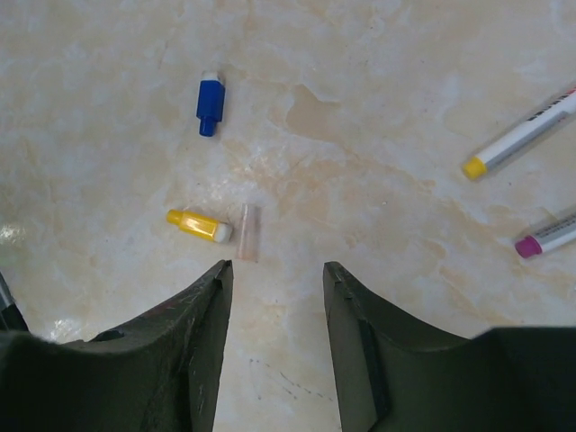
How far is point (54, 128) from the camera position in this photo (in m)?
0.26

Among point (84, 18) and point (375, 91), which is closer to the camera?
point (375, 91)

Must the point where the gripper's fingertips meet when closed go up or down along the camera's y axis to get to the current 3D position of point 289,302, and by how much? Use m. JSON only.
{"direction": "down", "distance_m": 0.029}

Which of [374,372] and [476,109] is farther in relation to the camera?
[476,109]

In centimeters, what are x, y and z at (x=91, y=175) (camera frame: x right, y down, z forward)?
(-13.7, -3.1, 24.4)

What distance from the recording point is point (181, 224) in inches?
8.40

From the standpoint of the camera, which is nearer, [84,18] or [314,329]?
[314,329]

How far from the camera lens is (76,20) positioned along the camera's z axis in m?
0.26

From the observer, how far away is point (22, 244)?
9.92 inches

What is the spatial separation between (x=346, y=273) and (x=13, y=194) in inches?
10.35

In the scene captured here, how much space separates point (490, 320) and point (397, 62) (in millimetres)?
151

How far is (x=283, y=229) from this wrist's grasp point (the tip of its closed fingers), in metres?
0.06

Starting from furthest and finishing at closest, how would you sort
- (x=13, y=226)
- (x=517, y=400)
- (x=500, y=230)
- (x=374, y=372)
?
(x=13, y=226) → (x=500, y=230) → (x=374, y=372) → (x=517, y=400)

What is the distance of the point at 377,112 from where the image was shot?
20.3 cm

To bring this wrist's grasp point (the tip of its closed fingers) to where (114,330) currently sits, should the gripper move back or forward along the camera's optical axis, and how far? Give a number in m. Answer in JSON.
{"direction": "back", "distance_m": 0.071}

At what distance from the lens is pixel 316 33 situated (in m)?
0.22

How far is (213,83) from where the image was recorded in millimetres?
217

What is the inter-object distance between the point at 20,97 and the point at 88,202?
4.21 inches

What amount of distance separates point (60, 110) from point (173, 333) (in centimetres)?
25.2

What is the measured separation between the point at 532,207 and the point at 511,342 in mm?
181

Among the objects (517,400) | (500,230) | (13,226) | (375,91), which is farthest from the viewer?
(13,226)

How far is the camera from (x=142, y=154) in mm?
236

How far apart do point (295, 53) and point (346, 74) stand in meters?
0.04

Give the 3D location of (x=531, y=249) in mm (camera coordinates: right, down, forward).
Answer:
(120, 15, 172)

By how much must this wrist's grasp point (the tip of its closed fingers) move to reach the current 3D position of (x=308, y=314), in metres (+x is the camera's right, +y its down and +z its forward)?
(0.015, 0.035, 0.053)

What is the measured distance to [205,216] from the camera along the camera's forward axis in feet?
0.70

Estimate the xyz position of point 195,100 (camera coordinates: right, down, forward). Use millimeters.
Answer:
(-61, -78, 231)
